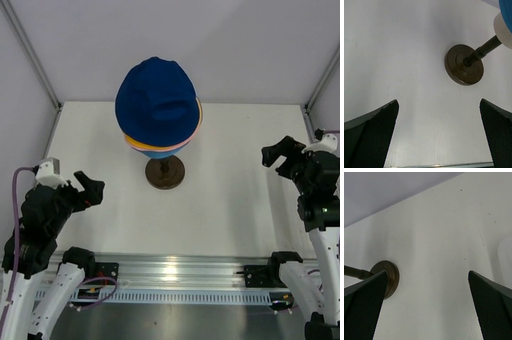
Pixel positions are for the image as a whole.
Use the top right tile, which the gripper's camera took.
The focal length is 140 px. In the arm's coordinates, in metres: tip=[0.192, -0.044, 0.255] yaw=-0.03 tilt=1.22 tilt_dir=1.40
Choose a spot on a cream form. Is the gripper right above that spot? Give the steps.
Cream form: pixel (505, 33)
Where the gripper would land: (405, 118)
Error right in the image ≈ 0.146 m
Error up in the image ≈ 0.146 m
Image right, in the arm's axes = (cos(yaw), sin(yaw)) = (cos(-0.03), sin(-0.03)) = (1.000, -0.030)
Image up, in the arm's axes = (-sin(yaw), cos(yaw)) = (0.030, 1.000)
Move = error right × image right + error up × image up = 0.146 × (1.000, -0.030) + 0.146 × (0.030, 1.000) = (0.150, 0.142) m
Goal = tip + move = (0.192, -0.044) + (0.150, 0.142) = (0.342, 0.098) m
Length of the move = √(0.150² + 0.142²) = 0.207 m
Lined up (within 0.02 m)? 0.207 ≥ 0.02, so no
